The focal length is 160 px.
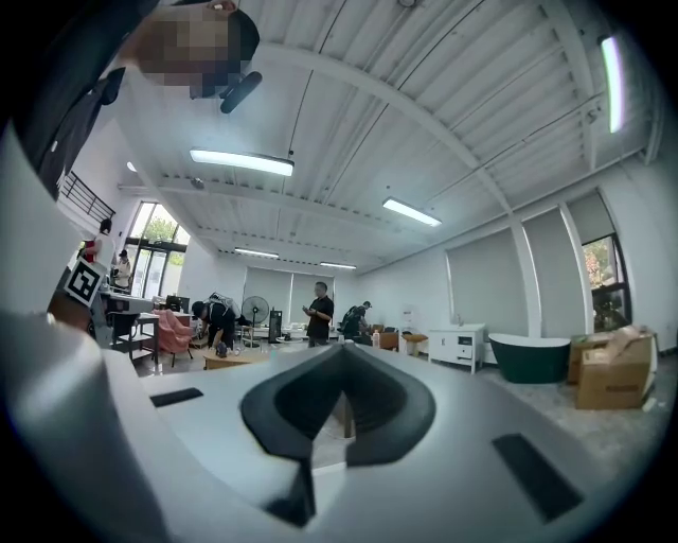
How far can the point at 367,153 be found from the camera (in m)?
1.592

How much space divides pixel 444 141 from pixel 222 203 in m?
3.378

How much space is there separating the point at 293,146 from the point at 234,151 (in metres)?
0.744

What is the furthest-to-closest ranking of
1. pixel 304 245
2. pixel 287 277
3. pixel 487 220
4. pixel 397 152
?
pixel 287 277 > pixel 304 245 > pixel 487 220 > pixel 397 152

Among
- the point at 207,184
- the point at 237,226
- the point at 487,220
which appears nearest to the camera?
the point at 207,184

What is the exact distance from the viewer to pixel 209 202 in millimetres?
2281

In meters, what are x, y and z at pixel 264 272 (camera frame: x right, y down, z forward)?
(-2.870, 0.113, 5.418)

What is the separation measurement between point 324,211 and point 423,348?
3.716 meters

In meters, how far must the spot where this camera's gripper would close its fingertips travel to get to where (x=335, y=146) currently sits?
1.996

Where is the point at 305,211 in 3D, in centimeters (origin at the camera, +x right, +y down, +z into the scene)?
(-59.7, -89.1, 237.7)

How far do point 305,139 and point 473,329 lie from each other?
12.245ft

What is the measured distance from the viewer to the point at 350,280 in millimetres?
6502

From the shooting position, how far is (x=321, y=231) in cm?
353.6

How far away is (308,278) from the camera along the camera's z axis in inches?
240.71

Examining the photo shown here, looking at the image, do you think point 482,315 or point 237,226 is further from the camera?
point 237,226

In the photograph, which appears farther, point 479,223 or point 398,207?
point 479,223

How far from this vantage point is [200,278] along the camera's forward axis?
438.1cm

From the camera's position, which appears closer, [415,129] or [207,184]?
[415,129]

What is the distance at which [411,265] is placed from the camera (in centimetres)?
421.9

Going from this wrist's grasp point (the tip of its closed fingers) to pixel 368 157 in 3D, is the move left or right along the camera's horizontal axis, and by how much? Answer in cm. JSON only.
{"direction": "right", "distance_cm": 28.9}

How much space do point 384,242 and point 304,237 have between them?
1.993 meters

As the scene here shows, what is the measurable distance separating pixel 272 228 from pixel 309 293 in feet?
10.622

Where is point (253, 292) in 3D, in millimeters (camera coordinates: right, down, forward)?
(-3155, 814, 5139)

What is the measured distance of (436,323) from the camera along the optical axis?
3295mm

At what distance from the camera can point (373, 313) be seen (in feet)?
17.501

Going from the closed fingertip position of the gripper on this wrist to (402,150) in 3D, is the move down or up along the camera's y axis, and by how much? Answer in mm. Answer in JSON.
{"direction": "up", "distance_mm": 1394}

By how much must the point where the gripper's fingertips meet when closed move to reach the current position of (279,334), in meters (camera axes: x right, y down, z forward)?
(-2.002, 1.982, 4.455)
